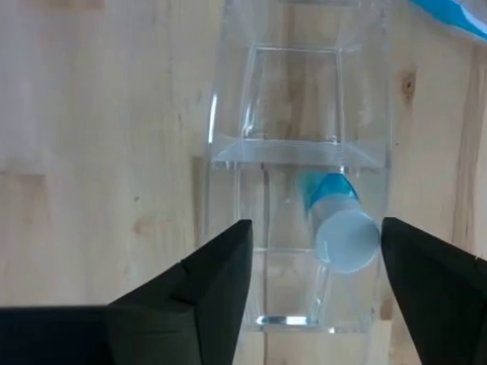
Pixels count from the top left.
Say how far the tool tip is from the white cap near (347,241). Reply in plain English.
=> Straight-line range from the fingertips to the white cap near (347,241): 0.3 in.
